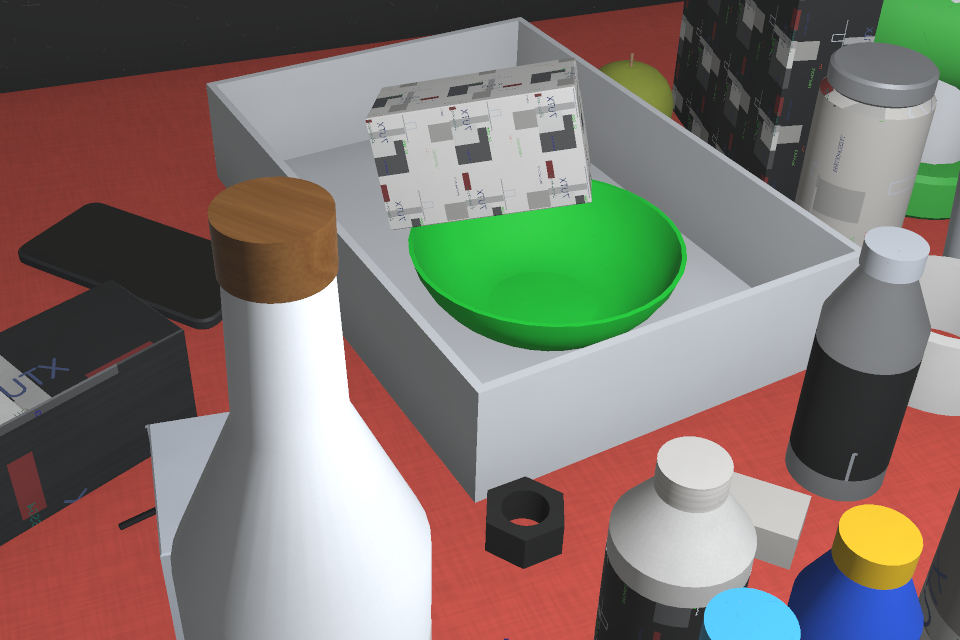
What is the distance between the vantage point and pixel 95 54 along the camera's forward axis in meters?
0.99

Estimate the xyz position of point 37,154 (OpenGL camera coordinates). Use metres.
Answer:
(-0.334, 0.125, -0.902)

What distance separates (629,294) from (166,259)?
30.1 centimetres

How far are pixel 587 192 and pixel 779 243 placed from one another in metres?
0.13

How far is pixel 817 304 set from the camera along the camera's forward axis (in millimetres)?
688

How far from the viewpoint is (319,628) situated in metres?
0.32

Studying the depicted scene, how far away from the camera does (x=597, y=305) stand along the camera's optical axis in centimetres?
75.4

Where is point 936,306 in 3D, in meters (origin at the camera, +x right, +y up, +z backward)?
(0.285, 0.008, -0.746)

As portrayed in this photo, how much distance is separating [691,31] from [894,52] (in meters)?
0.22

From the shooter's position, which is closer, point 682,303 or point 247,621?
point 247,621

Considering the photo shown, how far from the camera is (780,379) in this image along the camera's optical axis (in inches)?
28.00

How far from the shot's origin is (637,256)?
76.7 centimetres

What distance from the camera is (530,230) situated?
2.614 ft

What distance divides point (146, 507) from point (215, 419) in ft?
0.29

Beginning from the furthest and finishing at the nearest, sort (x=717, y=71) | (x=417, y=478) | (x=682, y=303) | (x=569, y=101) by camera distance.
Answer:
(x=717, y=71) > (x=682, y=303) > (x=569, y=101) > (x=417, y=478)

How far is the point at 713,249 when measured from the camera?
80.5 centimetres
